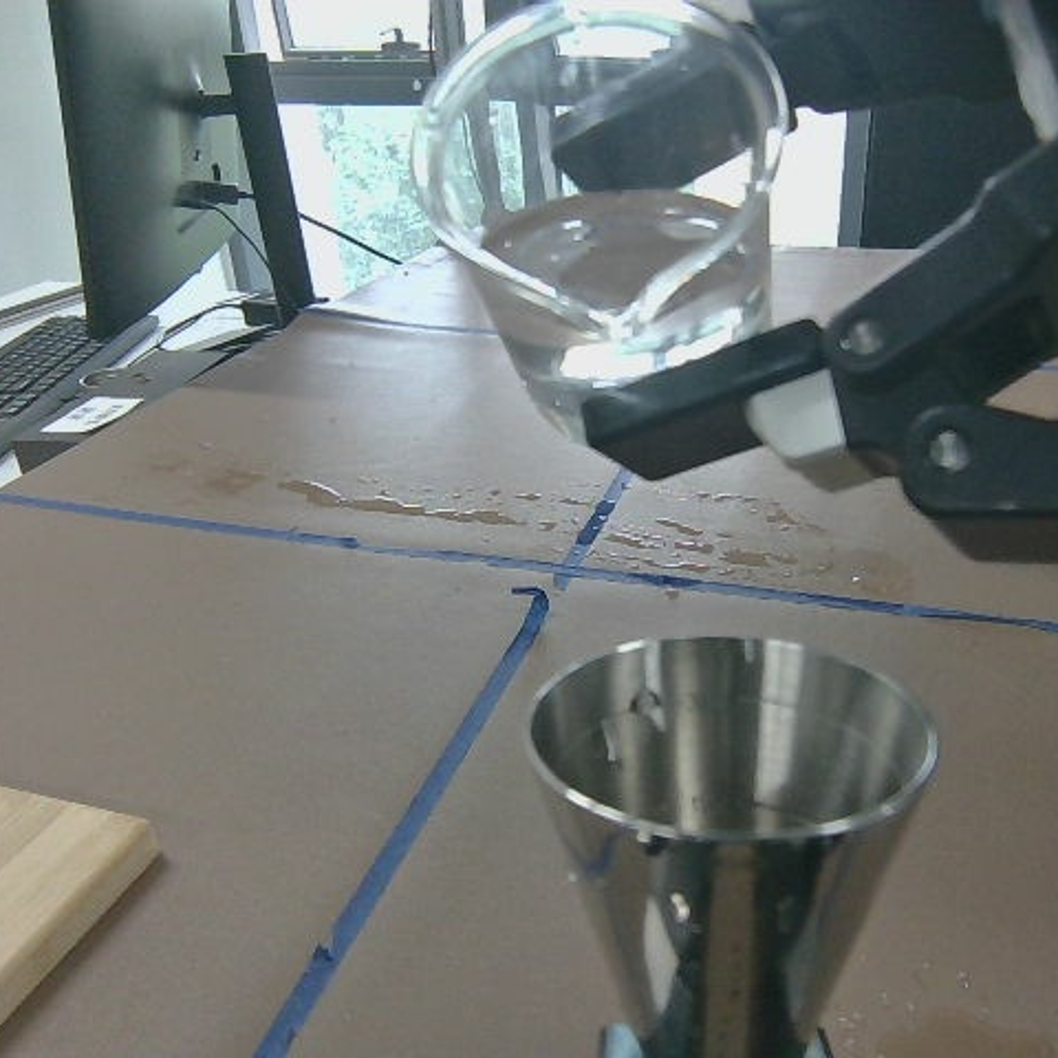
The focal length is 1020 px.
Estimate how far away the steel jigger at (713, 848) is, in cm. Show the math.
Real size ≈ 5.3 cm
Edges: (567, 848), (893, 848)
Apparent size = 893 - 567 = 326 px
Distance = focal length · real size / apparent size = 1020 · 5.3 / 326 = 16.6 cm
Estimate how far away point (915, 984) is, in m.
0.339
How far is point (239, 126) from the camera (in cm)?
101.8
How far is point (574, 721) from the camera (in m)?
0.193
